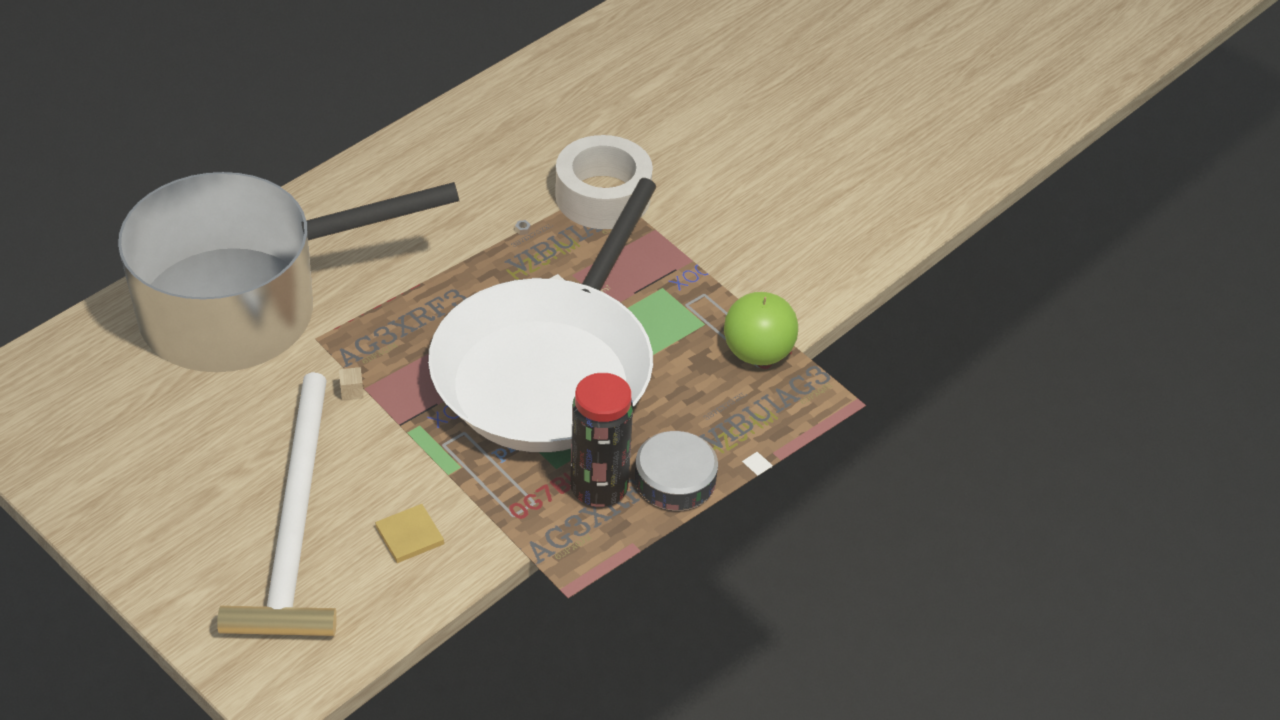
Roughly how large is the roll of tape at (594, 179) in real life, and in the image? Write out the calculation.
Real span ≈ 12.1 cm
Endpoints: (566, 215), (626, 140)
Span in pixels = √((626 − 566)² + (215 − 140)²) = 96 px
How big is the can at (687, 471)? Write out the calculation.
Real span ≈ 8.4 cm
Endpoints: (635, 471), (717, 471)
Span in pixels = 717 − 635 = 82 px
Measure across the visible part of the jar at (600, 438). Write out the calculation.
Real span ≈ 5.9 cm
Endpoints: (571, 438), (630, 440)
Span in pixels = √((630 − 571)² + (440 − 438)²) = 59 px
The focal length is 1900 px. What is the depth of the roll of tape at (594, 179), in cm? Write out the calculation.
Depth = focal length × real span / span in pixels = 1900 × 12.1 / 96 = 239.5 cm
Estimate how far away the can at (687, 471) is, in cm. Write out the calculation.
Depth = focal length × real span / span in pixels = 1900 × 8.4 / 82 = 194.6 cm
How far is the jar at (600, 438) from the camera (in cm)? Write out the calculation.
Depth = focal length × real span / span in pixels = 1900 × 5.9 / 59 = 190.0 cm
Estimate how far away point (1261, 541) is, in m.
2.919
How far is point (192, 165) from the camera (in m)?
3.404
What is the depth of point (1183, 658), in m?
2.764
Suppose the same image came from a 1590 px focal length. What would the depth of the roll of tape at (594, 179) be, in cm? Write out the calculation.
Depth = focal length × real span / span in pixels = 1590 × 12.1 / 96 = 200.4 cm
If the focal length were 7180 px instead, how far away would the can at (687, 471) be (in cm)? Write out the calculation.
Depth = focal length × real span / span in pixels = 7180 × 8.4 / 82 = 735.5 cm
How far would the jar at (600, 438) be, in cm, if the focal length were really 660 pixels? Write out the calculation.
Depth = focal length × real span / span in pixels = 660 × 5.9 / 59 = 66.0 cm
